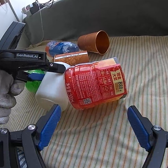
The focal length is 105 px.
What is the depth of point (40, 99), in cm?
17.6
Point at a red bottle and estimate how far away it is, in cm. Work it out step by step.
Location: (96, 85)
Edges: (66, 90), (124, 77)
Apparent size = sqrt((124 - 66)**2 + (90 - 77)**2) = 59 px
Physical size ~ 9.4 cm
Distance from the camera = focal length * physical size / apparent size = 105 * 9.4 / 59 = 16.7 cm
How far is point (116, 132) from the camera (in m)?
0.162
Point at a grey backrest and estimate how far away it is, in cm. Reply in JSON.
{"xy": [109, 9], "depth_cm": 32.6}
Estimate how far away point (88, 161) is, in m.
0.138
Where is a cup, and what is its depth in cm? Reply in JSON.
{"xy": [72, 58], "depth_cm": 24.4}
